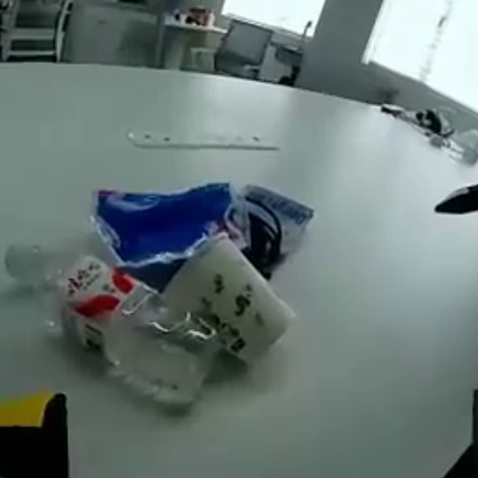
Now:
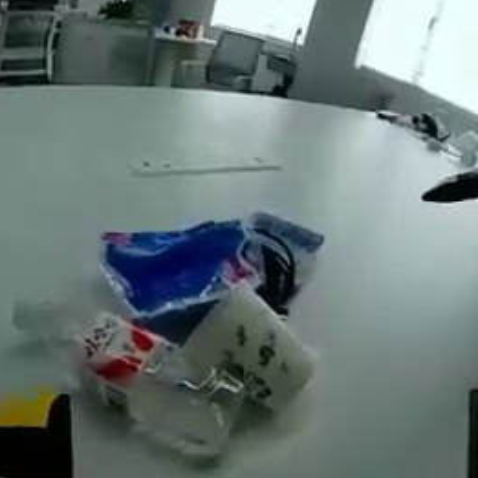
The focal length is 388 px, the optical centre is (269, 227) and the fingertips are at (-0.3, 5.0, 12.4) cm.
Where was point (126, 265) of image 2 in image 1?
[116, 218]
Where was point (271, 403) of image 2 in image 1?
[245, 355]
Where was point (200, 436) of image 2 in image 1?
[173, 382]
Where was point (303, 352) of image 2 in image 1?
[278, 307]
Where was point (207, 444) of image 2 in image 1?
[180, 390]
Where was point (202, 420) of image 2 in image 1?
[175, 366]
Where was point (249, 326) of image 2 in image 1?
[227, 276]
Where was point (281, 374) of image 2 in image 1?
[255, 325]
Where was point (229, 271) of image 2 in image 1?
[214, 230]
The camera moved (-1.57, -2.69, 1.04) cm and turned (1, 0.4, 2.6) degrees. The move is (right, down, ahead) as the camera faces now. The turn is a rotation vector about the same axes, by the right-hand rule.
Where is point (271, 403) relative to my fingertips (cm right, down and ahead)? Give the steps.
Same point in image 1: (245, 355)
Lens distortion: too large to triangulate
Depth by eye: about 25.2 cm
Right of the camera: about 0.2 cm
Down from the camera: about 12.4 cm
From the fingertips = (right, down, depth) - fingertips = (0.2, 12.4, 25.2) - (-0.3, 5.0, 12.4) = (0.5, 7.4, 12.8) cm
Between the fingers? no
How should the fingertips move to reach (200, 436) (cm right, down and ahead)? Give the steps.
Same point in image 1: (173, 382)
Lens distortion: too large to triangulate
Depth by eye: about 23.0 cm
Right of the camera: about -4.7 cm
Down from the camera: about 14.0 cm
From the fingertips = (right, down, depth) - fingertips = (-4.7, 14.0, 23.0) - (-0.3, 5.0, 12.4) = (-4.4, 9.0, 10.6) cm
Between the fingers? no
